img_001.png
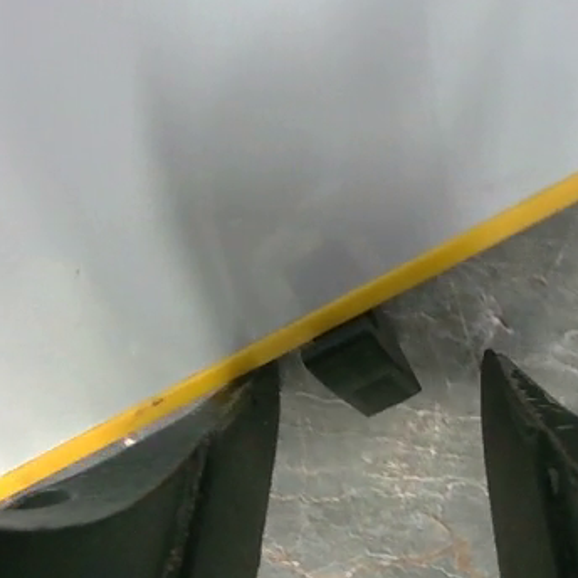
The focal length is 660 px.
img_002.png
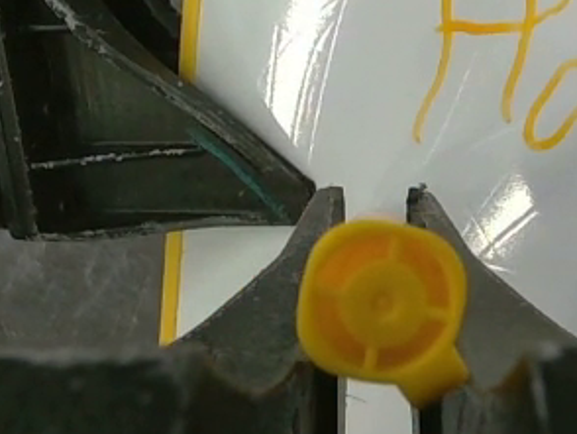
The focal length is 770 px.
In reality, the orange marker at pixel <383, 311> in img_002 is 1.7 centimetres wide.
